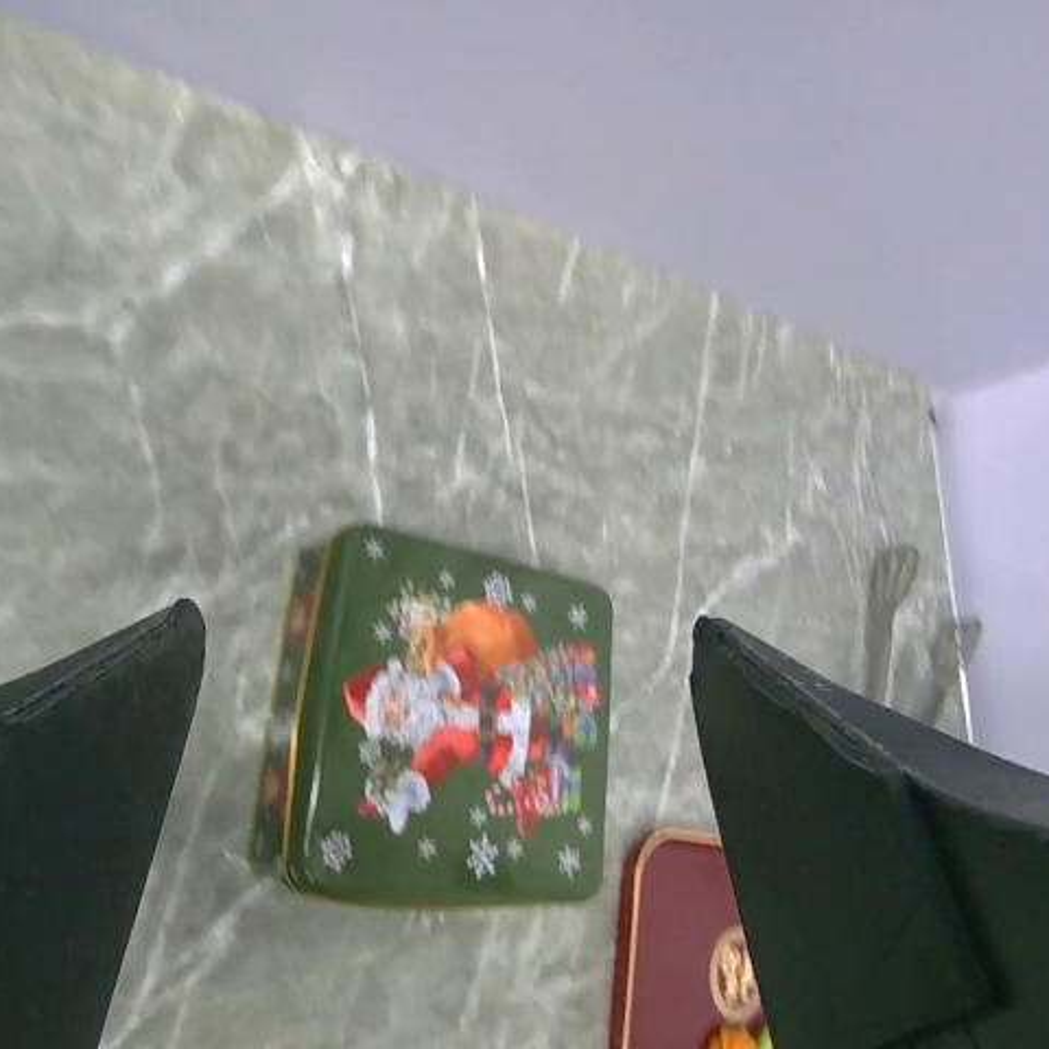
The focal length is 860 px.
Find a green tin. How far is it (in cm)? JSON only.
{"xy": [433, 770], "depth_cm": 40.3}
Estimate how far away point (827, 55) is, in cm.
45.6
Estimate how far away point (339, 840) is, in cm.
37.0
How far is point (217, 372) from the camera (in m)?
0.448
